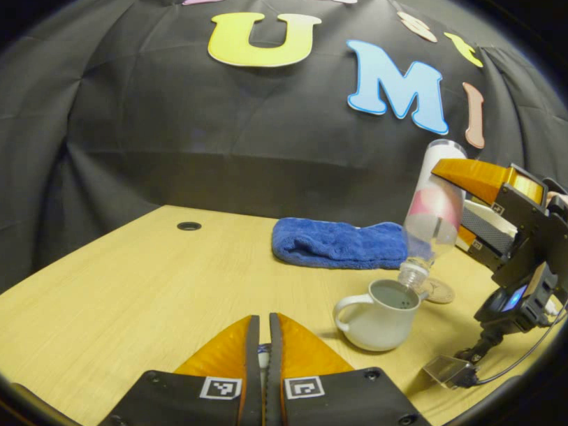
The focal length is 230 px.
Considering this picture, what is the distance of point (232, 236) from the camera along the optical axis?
492 mm

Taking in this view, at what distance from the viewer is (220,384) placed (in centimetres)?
5.6

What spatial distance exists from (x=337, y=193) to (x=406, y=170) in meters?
0.25

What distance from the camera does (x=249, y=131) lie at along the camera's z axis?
57.2 centimetres

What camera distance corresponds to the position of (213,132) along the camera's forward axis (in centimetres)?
55.5

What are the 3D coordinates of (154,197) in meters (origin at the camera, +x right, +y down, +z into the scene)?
(-0.403, -0.057, 0.611)

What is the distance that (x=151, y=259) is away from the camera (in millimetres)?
323

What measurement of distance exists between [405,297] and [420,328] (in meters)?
0.09

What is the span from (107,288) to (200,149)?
1.552 feet

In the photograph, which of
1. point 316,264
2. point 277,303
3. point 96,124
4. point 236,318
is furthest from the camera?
point 96,124

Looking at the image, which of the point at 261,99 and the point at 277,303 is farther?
the point at 261,99

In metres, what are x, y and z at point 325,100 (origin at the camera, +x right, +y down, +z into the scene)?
(0.125, -0.364, 0.560)

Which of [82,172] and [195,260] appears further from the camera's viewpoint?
[82,172]

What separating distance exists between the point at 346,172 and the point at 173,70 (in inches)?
24.05

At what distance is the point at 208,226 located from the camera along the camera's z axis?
531mm

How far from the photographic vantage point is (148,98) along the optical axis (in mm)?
471

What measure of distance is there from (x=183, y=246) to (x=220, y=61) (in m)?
0.57

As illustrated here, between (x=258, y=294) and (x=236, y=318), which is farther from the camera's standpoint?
(x=258, y=294)

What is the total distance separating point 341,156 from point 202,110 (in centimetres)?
41.2

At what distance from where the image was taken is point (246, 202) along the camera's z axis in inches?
25.20

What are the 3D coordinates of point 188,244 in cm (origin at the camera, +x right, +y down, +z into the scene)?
(-19.1, 7.1, 41.5)

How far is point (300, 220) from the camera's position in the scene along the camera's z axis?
0.54m

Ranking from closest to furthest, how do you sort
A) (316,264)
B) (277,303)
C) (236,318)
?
(236,318)
(277,303)
(316,264)
